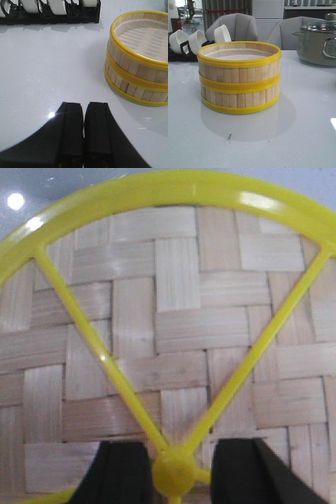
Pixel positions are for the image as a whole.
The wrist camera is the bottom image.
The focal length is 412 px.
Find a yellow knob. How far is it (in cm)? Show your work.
Pixel: (176, 471)
Edge pixels: (174, 445), (174, 496)
Size in pixels = 496 - 445 = 51 px
Real size ~ 1.6 cm
Depth = focal length * real size / size in pixels = 412 * 1.6 / 51 = 12.9 cm
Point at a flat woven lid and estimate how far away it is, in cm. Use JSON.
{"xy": [186, 327], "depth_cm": 14.8}
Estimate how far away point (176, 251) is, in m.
0.155
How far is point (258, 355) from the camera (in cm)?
14.6
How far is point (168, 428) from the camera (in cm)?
13.9
